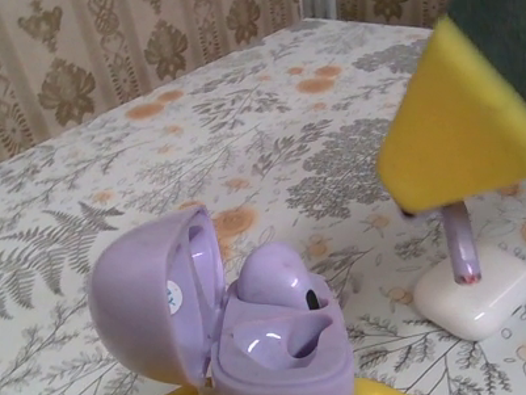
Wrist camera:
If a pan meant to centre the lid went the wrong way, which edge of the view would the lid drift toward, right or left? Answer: Left
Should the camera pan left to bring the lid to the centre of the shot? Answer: Yes
